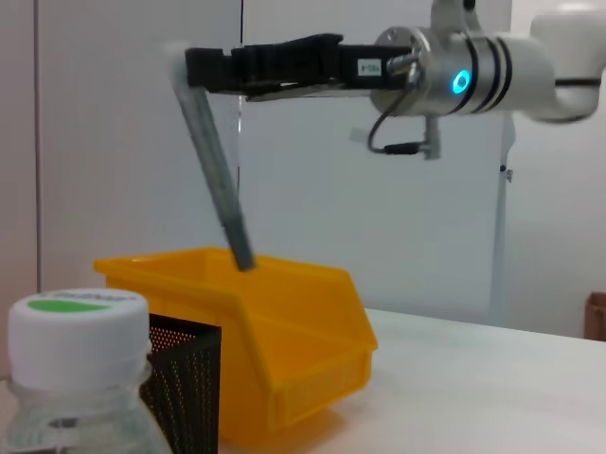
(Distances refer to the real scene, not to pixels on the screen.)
[request] Quick check: how far is the spot at (388, 263) from the spot at (592, 424)?
[reply] About 41.0 cm
[request] Along the viewing direction, how far away is the spot at (268, 438)?
[reply] About 40.8 cm
[request] Distance between the spot at (177, 217) and the spot at (354, 124) please
[reply] About 29.9 cm
[request] If I'm looking through this camera, how far away is the spot at (592, 424)?
[reply] About 49.9 cm
[request] How far back from the lens is the spot at (277, 284)?
[reply] About 55.0 cm
[request] Checking: how far is the spot at (354, 124) from my camera right now?
[reply] About 86.6 cm
[request] How distant is the spot at (268, 438) from the spot at (169, 98)?
[reply] About 48.0 cm
[request] distance from camera to the spot at (388, 263)?
[reply] About 87.5 cm
